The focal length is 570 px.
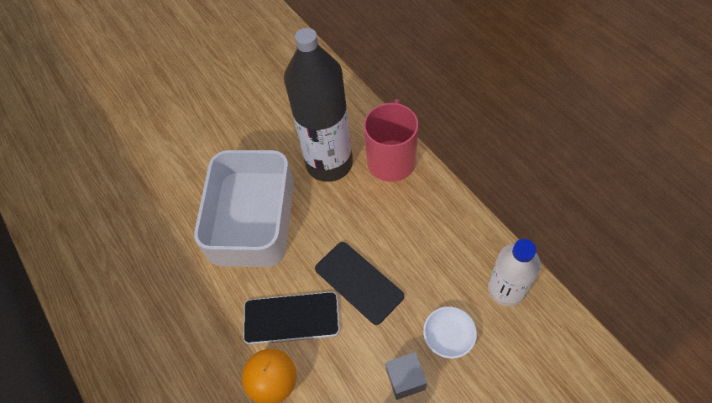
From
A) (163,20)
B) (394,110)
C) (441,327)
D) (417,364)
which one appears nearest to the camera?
(417,364)

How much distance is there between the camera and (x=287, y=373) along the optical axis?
2.639 feet

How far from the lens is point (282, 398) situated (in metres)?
0.80

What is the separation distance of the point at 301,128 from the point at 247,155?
0.14m

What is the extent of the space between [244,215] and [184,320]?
8.05 inches

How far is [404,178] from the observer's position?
40.26 inches

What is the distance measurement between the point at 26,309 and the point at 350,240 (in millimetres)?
579

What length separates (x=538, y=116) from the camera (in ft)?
6.39

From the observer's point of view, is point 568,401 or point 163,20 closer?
point 568,401

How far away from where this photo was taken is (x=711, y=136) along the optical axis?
6.108ft

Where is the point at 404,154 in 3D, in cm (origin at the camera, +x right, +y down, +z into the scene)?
(8.1, -7.8, 95.8)

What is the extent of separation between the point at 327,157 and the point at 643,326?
1118 millimetres

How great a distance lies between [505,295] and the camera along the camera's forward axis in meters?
0.86

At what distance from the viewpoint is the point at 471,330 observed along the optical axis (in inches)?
34.14

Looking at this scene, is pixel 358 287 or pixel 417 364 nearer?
pixel 417 364

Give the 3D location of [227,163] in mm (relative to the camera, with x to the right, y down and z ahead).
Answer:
(-229, -68, 1020)

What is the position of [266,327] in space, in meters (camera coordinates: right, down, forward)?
(-0.140, 0.197, 0.894)

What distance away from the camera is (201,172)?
1.06 m

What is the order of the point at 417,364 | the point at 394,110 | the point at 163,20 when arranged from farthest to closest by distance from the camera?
the point at 163,20
the point at 394,110
the point at 417,364

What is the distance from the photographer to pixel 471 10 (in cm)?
222.0

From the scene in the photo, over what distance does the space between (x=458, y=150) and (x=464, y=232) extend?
0.97 meters

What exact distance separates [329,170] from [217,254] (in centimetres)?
24.0
